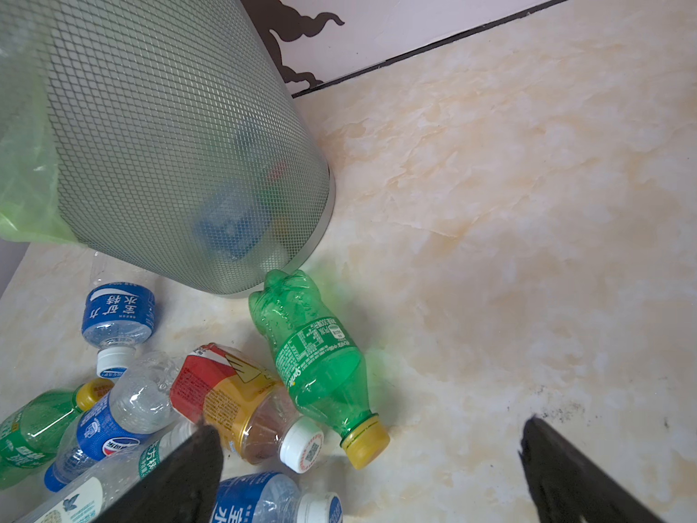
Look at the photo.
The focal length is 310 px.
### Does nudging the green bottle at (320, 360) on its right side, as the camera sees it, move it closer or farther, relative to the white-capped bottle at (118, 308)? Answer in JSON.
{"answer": "closer"}

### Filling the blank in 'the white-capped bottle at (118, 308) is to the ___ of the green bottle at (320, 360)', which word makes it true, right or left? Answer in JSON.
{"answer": "left"}

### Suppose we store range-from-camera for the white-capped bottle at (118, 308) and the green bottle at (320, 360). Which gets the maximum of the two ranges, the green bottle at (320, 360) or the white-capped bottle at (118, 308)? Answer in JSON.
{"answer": "the white-capped bottle"}

